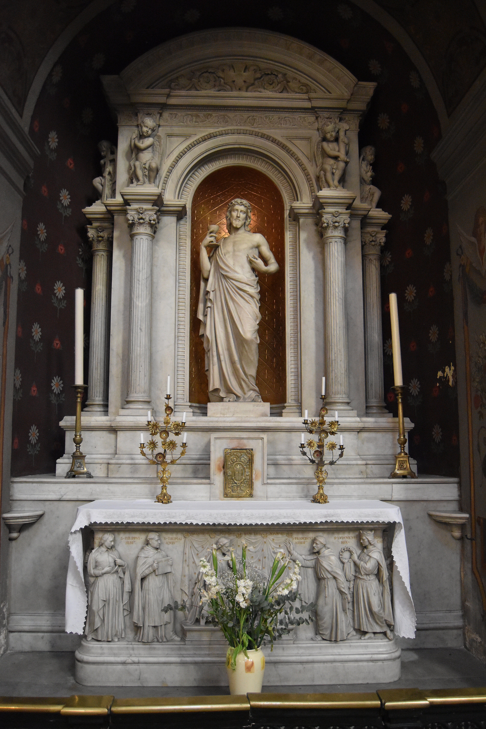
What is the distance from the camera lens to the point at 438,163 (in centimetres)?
593

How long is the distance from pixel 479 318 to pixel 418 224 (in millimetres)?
1748

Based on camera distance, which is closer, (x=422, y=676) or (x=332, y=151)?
(x=422, y=676)

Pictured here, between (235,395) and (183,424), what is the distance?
1155mm

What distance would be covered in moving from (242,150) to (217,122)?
0.39 metres

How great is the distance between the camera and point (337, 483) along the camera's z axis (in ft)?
18.0

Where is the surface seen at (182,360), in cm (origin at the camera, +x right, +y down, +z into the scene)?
(-60, -4, 639)

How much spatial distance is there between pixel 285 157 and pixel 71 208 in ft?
7.53

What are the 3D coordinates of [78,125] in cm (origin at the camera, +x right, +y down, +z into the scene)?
(-175, -255, 683)

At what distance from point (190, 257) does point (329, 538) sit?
338 centimetres

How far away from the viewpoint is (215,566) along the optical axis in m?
4.11

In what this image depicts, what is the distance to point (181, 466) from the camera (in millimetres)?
5711

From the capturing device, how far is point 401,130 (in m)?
6.74

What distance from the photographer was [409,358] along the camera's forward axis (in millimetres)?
6562

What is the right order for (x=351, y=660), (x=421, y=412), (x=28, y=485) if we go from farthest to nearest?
1. (x=421, y=412)
2. (x=28, y=485)
3. (x=351, y=660)

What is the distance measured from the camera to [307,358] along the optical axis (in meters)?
6.36

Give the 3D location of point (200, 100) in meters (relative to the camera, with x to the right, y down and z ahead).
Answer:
(-0.44, -2.74, 6.64)

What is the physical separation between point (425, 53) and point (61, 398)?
4907 millimetres

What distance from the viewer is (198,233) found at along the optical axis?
23.0ft

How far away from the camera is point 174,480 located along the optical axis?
17.8 ft

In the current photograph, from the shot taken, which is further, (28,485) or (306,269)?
(306,269)

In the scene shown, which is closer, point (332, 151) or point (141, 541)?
point (141, 541)

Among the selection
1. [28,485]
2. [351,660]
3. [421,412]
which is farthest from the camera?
[421,412]
